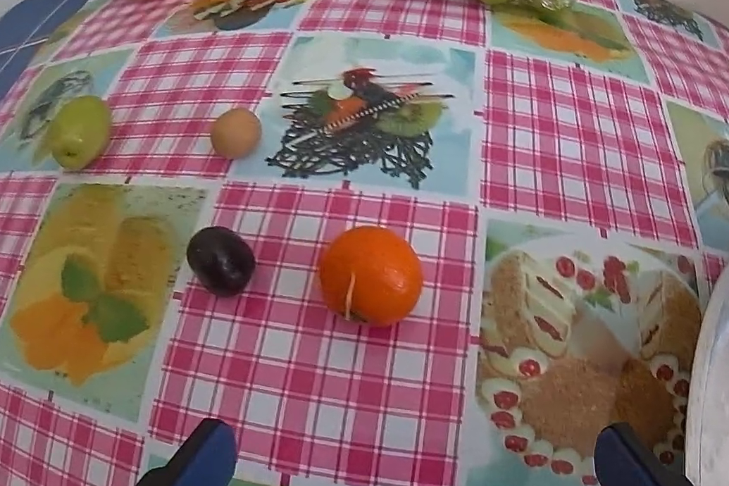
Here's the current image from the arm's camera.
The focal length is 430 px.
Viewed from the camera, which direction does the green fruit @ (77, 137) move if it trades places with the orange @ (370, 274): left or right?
Right.
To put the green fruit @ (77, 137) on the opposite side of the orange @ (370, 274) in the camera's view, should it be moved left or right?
Right.
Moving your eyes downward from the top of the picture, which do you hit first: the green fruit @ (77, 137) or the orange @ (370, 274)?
The green fruit.
